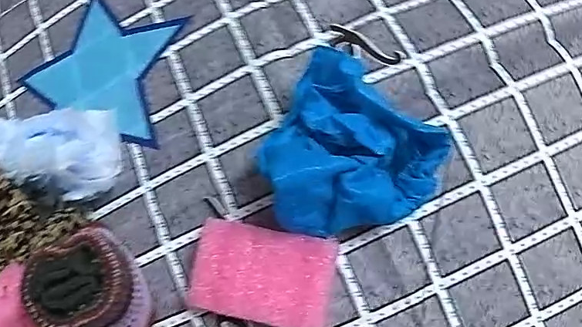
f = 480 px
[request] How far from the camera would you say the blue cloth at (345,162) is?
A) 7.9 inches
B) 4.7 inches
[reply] A
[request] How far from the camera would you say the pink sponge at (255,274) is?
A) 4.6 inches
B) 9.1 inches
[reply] B
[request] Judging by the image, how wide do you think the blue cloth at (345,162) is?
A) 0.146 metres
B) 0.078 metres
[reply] B
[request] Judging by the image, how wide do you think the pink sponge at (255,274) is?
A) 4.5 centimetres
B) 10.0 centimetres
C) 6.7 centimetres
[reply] A
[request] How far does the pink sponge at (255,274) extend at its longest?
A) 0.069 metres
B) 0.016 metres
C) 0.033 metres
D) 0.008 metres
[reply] A
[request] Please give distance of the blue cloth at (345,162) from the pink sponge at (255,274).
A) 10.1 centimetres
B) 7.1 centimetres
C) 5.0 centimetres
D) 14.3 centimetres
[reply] B
